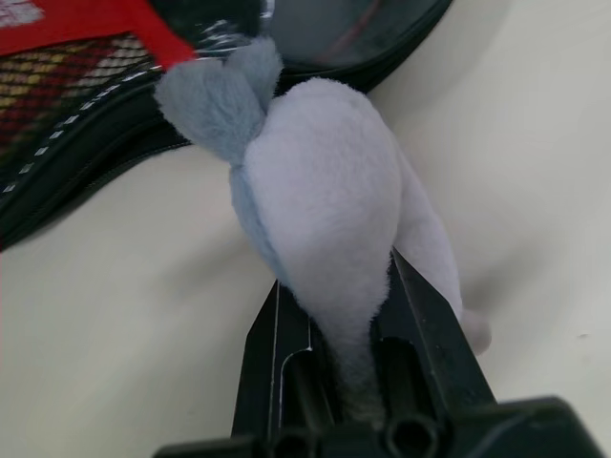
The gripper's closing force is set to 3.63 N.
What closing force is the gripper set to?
The gripper's closing force is set to 3.63 N.
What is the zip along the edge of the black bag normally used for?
Opening and closing the bag
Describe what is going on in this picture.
A black gripper is holding a soft pale and blue-grey plush item above a whitish surface. Behind it, at the top left, is a black case or bag with a zip, mesh and a red part.
Could you estimate how far the spot at pixel (365, 371) is from the camera? A rough figure will do.
It's about 3 inches away.
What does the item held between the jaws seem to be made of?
Soft, plush fabric
